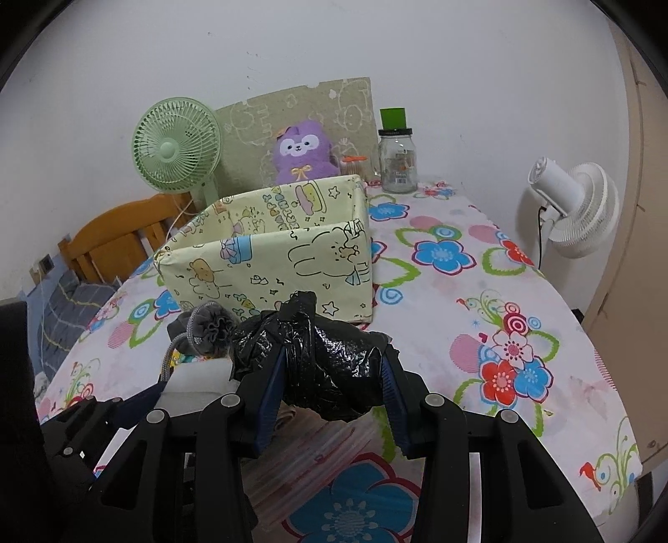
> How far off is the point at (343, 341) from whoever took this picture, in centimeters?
11.2
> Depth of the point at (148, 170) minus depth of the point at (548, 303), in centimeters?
20.9
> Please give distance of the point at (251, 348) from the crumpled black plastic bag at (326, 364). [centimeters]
4.4
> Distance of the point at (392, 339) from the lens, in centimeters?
21.0
